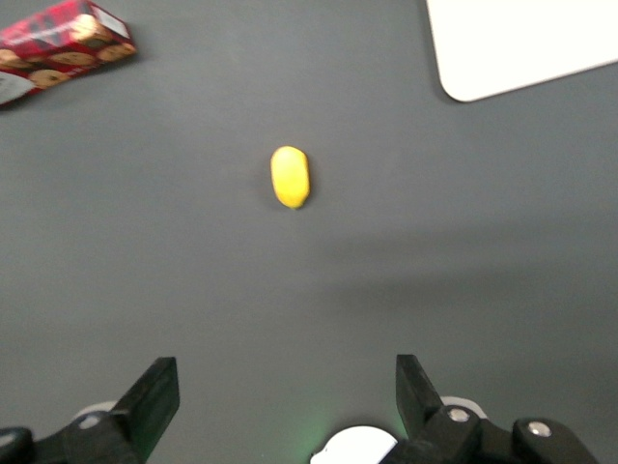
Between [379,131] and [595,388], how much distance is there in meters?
0.538

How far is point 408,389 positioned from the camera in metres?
0.126

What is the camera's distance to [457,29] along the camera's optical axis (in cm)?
47.1

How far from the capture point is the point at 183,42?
0.489m

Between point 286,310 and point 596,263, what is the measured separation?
0.466 meters

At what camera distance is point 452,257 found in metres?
0.553

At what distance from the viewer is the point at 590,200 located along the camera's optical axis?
1.715ft

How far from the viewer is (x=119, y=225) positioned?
1.831 feet

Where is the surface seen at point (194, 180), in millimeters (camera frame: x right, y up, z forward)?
(-169, 82, 539)

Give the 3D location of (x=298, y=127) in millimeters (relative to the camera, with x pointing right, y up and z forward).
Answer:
(-18, 151, 515)

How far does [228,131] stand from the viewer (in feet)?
1.703

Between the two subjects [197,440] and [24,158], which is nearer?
[24,158]

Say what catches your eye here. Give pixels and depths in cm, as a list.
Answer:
- lemon [292, 177]: 49.1 cm
- tray [521, 44]: 47.1 cm

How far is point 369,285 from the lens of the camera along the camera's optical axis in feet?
1.872

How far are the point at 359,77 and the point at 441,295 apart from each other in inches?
13.27

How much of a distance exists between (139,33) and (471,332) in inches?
25.16

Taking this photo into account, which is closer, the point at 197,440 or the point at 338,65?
the point at 338,65
